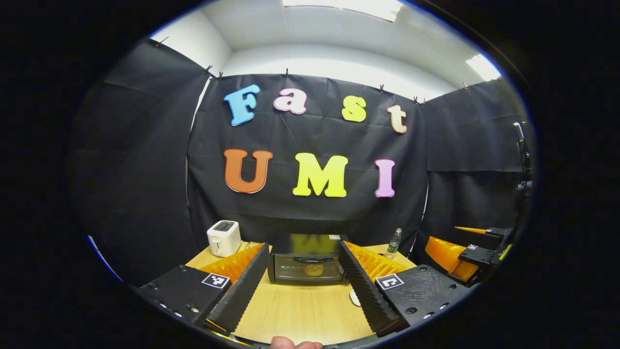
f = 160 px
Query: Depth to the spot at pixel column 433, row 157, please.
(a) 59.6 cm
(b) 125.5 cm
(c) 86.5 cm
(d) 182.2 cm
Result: (c) 86.5 cm
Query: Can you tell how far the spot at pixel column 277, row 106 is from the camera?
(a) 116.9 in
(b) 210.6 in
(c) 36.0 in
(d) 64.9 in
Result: (c) 36.0 in
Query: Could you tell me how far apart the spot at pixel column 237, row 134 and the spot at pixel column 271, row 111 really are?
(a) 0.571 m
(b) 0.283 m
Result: (b) 0.283 m
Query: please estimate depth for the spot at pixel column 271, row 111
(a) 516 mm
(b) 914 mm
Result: (b) 914 mm
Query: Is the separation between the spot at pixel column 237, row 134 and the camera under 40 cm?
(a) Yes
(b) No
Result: (b) No
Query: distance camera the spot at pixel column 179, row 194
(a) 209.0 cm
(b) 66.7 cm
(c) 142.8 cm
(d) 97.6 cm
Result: (b) 66.7 cm
